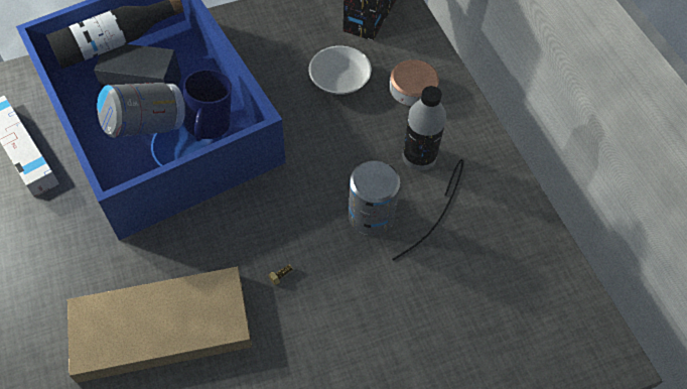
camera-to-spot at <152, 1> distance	128.7 centimetres
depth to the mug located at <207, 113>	112.3 centimetres
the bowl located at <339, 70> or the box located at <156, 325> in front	the box
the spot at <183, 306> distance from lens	102.1 centimetres
